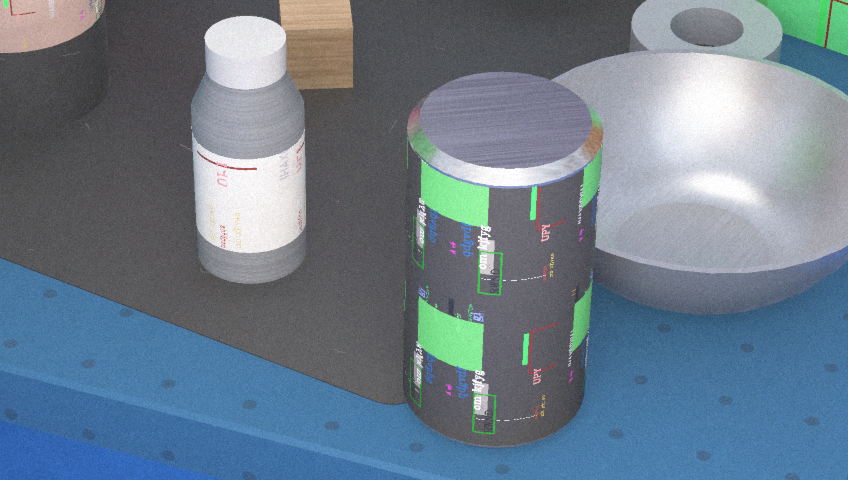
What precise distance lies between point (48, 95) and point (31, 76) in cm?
1.3

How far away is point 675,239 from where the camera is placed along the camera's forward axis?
0.963 metres

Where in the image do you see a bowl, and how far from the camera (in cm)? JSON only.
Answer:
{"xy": [715, 178], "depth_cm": 98.9}

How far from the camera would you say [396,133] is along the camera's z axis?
102.6 cm

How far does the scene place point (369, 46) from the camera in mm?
1079

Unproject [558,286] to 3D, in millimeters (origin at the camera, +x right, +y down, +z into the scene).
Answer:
(46, 16, 827)

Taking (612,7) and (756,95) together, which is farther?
(612,7)

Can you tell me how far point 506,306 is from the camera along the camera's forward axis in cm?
82.5

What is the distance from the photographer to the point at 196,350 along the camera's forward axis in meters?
0.910

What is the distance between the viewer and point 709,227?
970 millimetres

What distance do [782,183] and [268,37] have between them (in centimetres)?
22.2

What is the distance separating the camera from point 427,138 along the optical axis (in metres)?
0.808

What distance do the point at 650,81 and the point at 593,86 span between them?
0.084 ft

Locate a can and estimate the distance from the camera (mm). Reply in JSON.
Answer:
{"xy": [499, 257], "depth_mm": 812}

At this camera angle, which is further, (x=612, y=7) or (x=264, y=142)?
(x=612, y=7)

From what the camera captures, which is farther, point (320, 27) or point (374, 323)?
point (320, 27)

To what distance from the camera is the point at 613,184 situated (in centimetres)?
98.3

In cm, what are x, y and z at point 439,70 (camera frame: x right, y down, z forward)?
(0.7, -7.4, 106.5)

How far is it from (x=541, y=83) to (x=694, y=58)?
16.9cm
